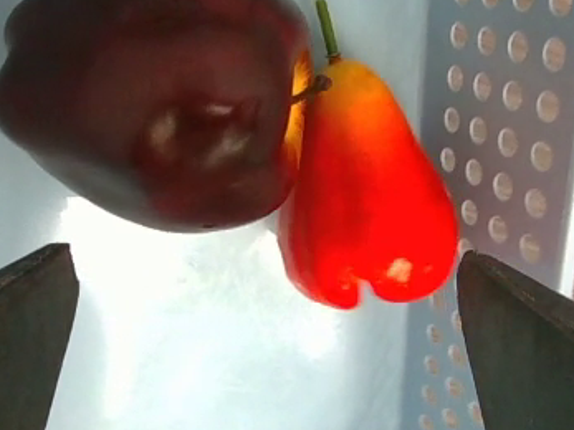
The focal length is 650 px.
Prompt: Seen from the camera, which is farther off, point (53, 240) or point (65, 106)?
Options: point (53, 240) | point (65, 106)
Response: point (53, 240)

Prompt: Now find how far point (363, 121) is from point (301, 172).
Options: 2.5 cm | 1.2 cm | 5.3 cm | 11.3 cm
Response: 2.5 cm

Prompt: Tell me how far it is between point (409, 151) and point (65, 106).
Options: 6.1 cm | 10.5 cm
Response: 10.5 cm

Prompt: Point (86, 186) and point (363, 121): which of them is farther from the lens?
Options: point (86, 186) | point (363, 121)
Response: point (363, 121)

Prompt: How far away from the viewer does point (301, 172) sit?
Options: 20.5 cm | 9.8 cm
Response: 20.5 cm

Prompt: Tell me how far into the scene point (409, 151) sits, measured from the camera.
Options: 31.5 cm | 13.2 cm | 20.4 cm
Response: 20.4 cm

Prompt: So how far away from us is point (138, 425) in this picture?
Options: 51.8 cm | 13.5 cm | 26.4 cm
Response: 26.4 cm

